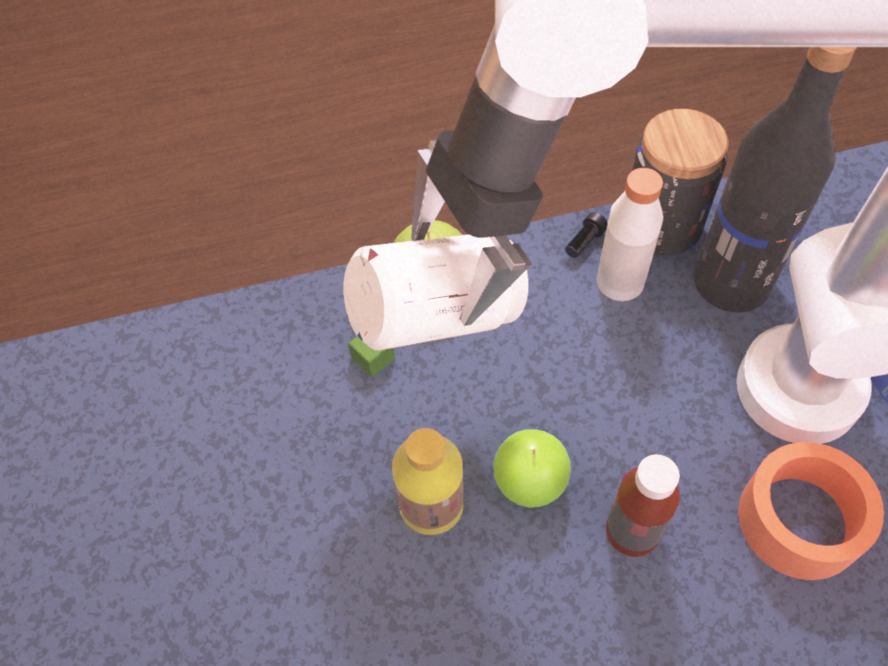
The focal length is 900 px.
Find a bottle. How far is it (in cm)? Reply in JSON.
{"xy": [428, 482], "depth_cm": 69.2}
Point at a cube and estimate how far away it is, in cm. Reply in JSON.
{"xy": [370, 356], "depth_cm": 83.0}
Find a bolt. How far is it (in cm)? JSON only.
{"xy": [586, 233], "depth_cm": 91.1}
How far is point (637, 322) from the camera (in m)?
0.876
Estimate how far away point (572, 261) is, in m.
0.916
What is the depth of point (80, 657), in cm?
72.6
